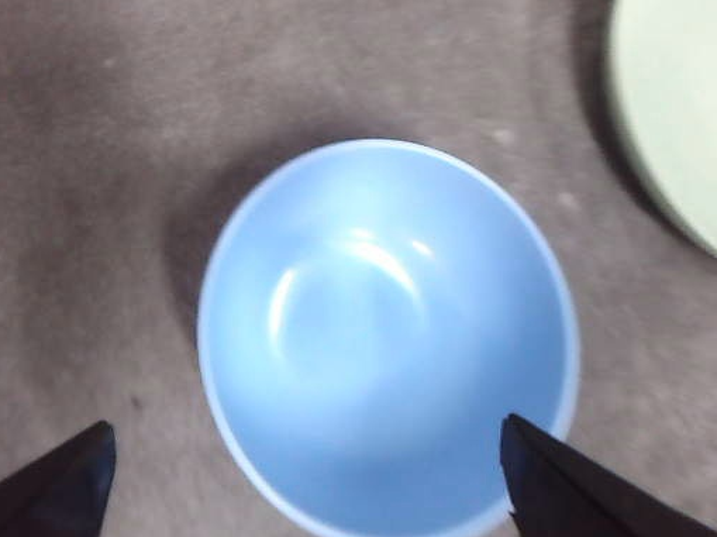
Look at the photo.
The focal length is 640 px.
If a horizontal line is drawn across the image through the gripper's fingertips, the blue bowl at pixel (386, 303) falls above it.
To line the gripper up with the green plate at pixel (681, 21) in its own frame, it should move 19.7 cm to the right and 8.2 cm up.
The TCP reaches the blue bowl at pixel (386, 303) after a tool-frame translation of 3.1 cm to the right, 3.0 cm down and 14.0 cm forward.
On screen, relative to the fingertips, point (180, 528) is lower.
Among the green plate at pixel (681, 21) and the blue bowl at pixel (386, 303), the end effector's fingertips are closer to the blue bowl.
